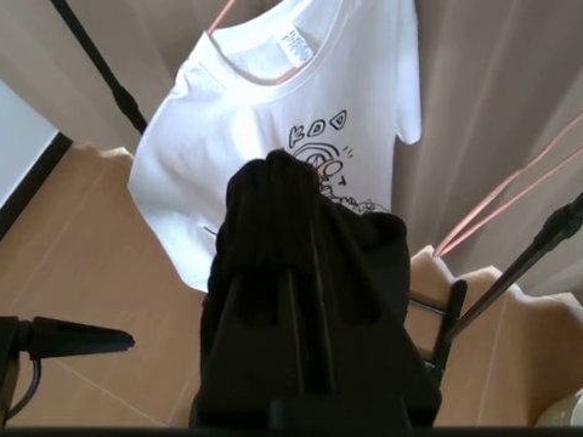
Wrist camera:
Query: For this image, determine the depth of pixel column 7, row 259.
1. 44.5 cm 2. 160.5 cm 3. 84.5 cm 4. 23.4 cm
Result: 2
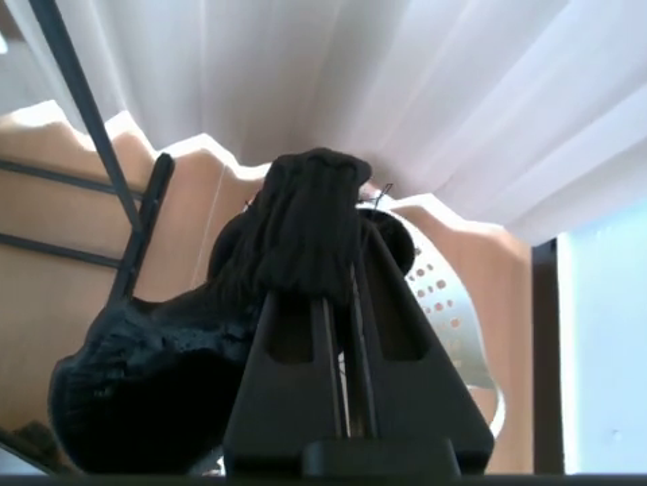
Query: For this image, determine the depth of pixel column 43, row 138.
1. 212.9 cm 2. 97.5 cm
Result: 2
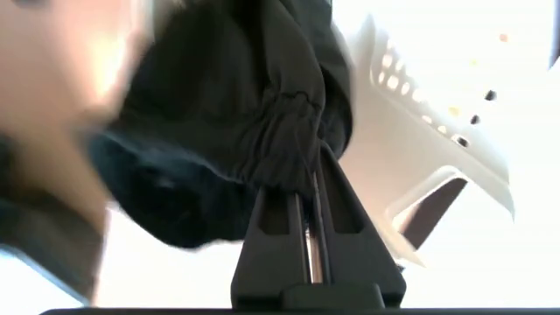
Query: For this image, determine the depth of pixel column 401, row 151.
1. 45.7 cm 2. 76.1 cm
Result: 1
